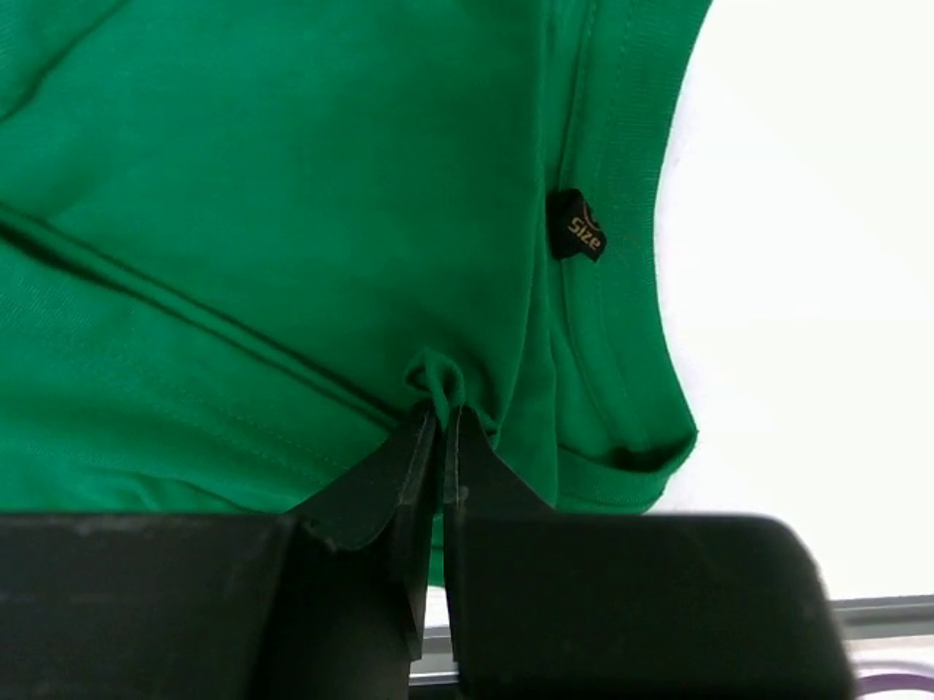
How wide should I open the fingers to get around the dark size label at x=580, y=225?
1.3 cm
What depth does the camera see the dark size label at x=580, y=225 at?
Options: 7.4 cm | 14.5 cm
14.5 cm
